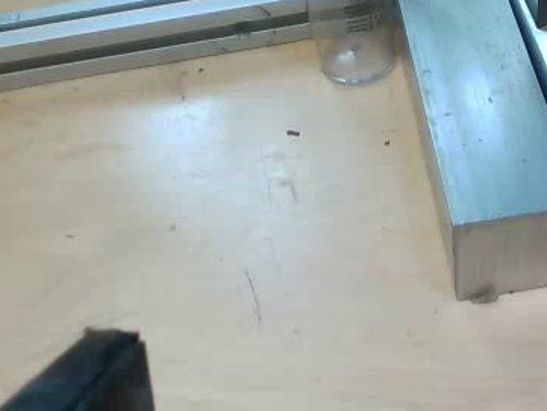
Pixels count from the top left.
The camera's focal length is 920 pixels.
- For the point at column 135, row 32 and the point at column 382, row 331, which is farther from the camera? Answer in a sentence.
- For the point at column 135, row 32 versus the point at column 382, row 331, the deeper object is the point at column 135, row 32.
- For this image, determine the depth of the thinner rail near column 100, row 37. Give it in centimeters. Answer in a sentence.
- Looking through the camera, the thinner rail near column 100, row 37 is about 49.9cm away.
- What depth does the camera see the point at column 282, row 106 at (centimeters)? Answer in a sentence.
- In camera coordinates, the point at column 282, row 106 has a depth of 47.6cm.
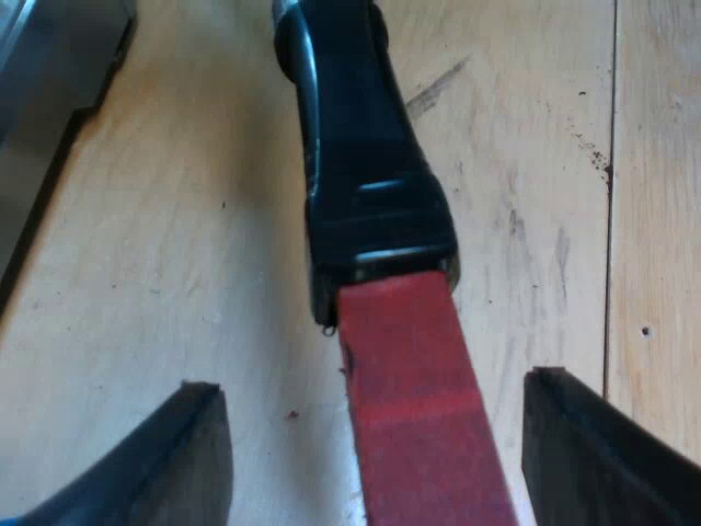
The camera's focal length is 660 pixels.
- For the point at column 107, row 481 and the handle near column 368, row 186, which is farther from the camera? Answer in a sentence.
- For the point at column 107, row 481 versus the handle near column 368, row 186, the deeper object is the handle near column 368, row 186.
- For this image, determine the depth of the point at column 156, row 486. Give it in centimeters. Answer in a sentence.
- Looking through the camera, the point at column 156, row 486 is about 8.5cm away.
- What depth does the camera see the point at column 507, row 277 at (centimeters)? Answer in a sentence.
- In camera coordinates, the point at column 507, row 277 has a depth of 29.4cm.
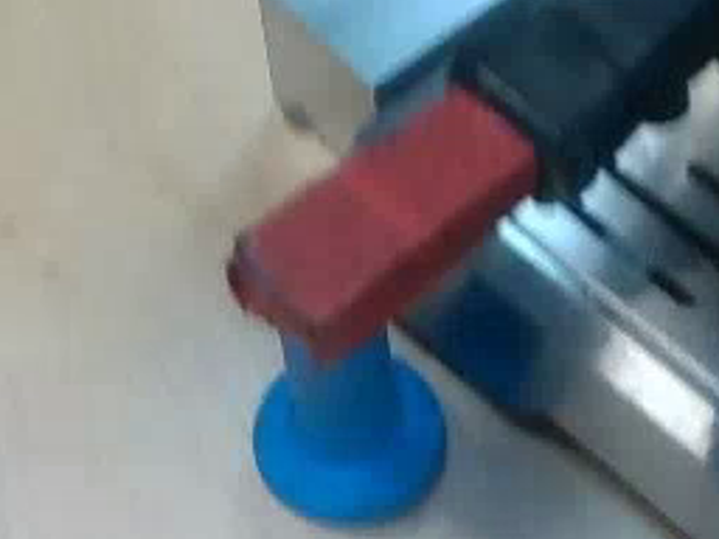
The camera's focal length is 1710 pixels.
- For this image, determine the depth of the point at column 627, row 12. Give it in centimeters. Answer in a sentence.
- Looking through the camera, the point at column 627, row 12 is about 27.8cm away.
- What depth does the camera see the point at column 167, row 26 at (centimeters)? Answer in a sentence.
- In camera coordinates, the point at column 167, row 26 has a depth of 54.9cm.
